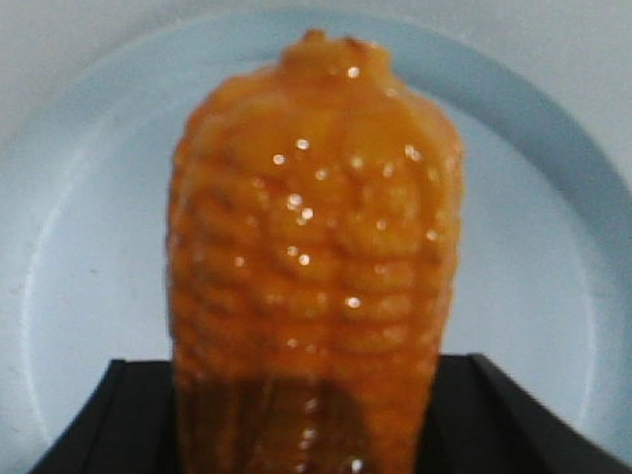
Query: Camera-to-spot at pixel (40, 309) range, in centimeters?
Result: 17.8cm.
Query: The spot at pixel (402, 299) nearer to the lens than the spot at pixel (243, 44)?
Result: Yes.
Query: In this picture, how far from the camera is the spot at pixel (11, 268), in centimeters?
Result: 17.2cm.
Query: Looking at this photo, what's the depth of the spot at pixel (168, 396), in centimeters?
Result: 9.2cm.
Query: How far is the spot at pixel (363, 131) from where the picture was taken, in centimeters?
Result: 7.6cm.
